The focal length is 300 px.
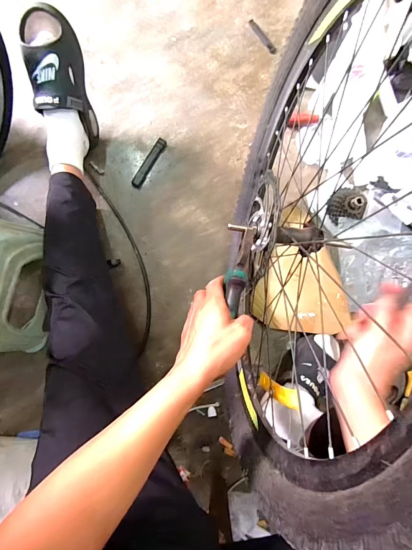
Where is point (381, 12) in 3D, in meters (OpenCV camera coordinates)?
(0.419, -0.626, 0.723)

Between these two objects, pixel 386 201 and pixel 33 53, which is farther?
pixel 386 201

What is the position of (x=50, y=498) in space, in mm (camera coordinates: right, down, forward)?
(-137, 196, 266)

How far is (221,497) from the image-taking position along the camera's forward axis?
2.061 feet

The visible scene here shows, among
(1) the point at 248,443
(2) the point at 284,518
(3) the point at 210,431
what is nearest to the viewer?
(2) the point at 284,518

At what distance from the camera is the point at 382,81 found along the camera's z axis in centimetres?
75.8

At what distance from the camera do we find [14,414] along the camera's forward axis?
0.704 metres

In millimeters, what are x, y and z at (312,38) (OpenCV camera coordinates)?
(146, -324, 416)

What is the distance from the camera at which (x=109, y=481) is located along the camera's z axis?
0.280 m

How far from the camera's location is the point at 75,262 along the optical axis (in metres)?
0.564

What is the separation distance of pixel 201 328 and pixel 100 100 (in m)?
0.702

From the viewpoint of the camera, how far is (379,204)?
772 mm

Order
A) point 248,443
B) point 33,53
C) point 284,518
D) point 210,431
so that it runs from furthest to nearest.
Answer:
point 210,431
point 33,53
point 248,443
point 284,518

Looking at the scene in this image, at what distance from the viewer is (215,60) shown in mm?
796

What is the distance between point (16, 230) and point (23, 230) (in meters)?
0.015

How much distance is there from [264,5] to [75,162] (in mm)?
665

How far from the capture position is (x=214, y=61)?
2.608 feet

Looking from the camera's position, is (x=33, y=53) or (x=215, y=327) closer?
(x=215, y=327)

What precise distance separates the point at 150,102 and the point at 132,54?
0.144m

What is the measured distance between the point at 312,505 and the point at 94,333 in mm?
389

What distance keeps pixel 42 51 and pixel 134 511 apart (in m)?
0.776

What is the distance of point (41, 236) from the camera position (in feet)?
1.988

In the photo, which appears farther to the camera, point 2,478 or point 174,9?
point 174,9
